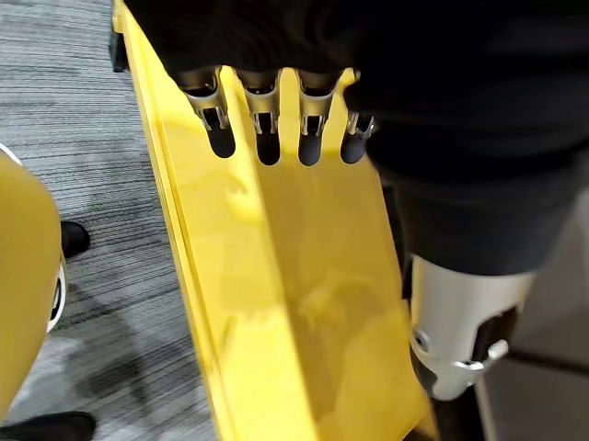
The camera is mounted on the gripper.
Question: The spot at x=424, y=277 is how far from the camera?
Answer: 99 mm.

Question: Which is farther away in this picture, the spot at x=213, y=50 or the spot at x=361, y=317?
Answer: The spot at x=361, y=317.

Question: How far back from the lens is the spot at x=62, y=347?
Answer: 476 mm.

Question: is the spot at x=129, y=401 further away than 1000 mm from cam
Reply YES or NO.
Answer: NO.

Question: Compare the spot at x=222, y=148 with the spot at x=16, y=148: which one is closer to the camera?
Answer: The spot at x=222, y=148.

